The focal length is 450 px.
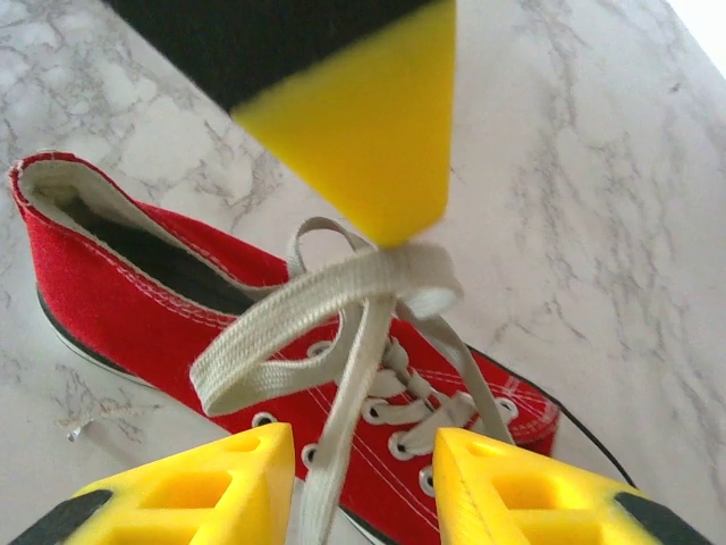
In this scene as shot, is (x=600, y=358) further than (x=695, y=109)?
No

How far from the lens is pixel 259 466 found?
0.238ft

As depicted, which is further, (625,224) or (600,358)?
(625,224)

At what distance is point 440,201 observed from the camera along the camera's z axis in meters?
0.08

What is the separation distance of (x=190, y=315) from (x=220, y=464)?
69 mm

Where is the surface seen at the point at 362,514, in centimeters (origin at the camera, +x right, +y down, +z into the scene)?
(0.0, 7.8, 14.5)

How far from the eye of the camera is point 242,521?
0.198 feet

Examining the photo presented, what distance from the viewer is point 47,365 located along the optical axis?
0.555ft

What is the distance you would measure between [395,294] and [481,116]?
0.27m

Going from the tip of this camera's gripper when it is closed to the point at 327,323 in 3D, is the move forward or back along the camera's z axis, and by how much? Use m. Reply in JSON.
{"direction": "forward", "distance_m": 0.040}

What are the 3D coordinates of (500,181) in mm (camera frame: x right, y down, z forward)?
(89, -62, 288)

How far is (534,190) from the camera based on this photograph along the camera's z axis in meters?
0.29

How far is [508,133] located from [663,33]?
0.998 feet

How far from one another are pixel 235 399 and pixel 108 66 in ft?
0.75

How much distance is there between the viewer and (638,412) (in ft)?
0.76

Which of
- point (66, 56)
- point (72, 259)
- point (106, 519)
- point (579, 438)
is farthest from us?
point (66, 56)

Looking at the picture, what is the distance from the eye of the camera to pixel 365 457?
0.15 meters

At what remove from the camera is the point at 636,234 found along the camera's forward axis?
301mm

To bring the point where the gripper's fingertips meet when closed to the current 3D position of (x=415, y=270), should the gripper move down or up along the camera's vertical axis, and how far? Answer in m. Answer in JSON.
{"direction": "up", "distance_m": 0.037}

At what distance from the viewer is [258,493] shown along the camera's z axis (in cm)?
6.7

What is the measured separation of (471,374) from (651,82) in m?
0.40

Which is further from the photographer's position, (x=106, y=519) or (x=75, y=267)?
(x=75, y=267)

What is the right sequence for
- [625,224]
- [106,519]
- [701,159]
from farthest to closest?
[701,159], [625,224], [106,519]

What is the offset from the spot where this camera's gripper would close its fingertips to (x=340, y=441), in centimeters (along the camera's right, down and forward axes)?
(-0.5, -0.1, 0.1)

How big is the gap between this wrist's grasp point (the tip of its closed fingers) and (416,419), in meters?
0.06

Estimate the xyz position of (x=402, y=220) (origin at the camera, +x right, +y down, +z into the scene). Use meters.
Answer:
(0.007, -0.010, 0.082)

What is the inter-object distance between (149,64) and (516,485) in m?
0.28
